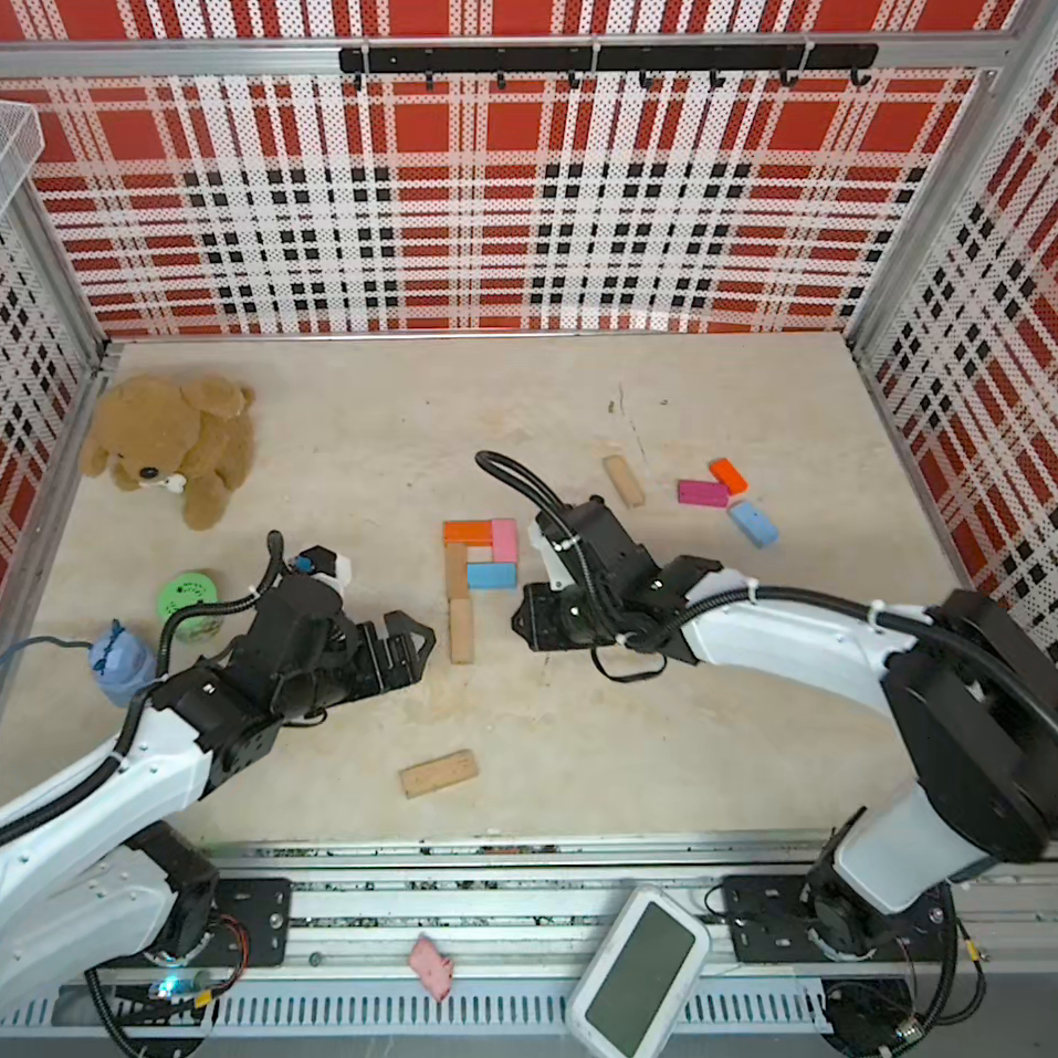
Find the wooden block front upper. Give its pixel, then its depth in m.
(462, 609), 0.949 m
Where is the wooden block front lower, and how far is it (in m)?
(438, 772), 0.830 m
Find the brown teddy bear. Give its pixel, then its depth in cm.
(194, 439), 95.7 cm
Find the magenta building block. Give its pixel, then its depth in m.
(687, 489), 1.058 m
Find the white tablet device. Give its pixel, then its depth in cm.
(653, 955), 69.1 cm
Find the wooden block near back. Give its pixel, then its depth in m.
(630, 489), 1.056 m
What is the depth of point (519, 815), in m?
0.818
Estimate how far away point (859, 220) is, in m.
1.116
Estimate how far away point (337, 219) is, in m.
1.119
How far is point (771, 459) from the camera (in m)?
1.086
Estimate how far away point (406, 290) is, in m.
1.231
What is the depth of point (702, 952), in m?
0.692
